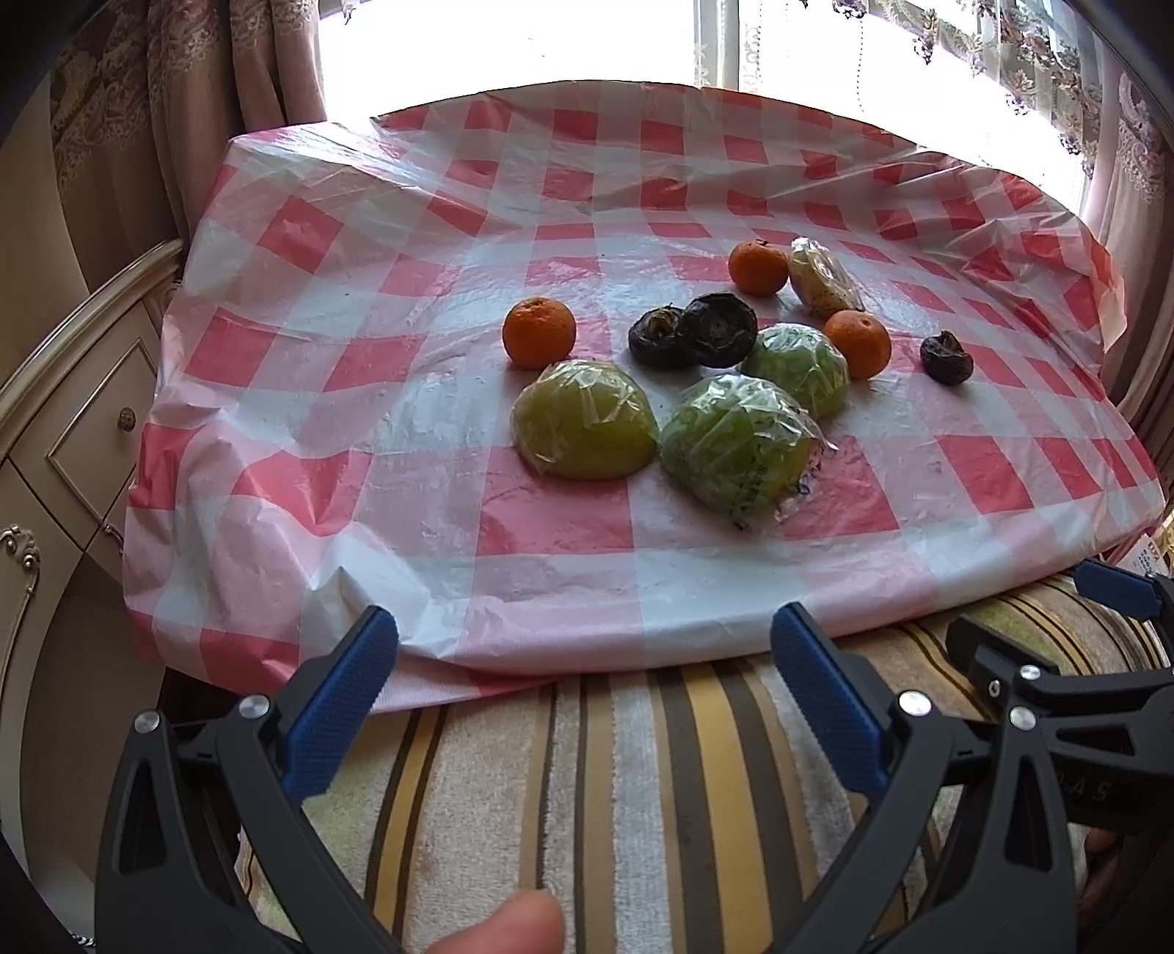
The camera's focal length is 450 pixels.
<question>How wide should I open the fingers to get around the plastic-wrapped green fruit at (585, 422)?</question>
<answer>59 millimetres</answer>
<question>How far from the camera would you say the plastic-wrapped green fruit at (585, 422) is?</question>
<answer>169 millimetres</answer>
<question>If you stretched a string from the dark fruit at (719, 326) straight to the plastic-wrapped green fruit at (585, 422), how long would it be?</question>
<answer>85 millimetres</answer>
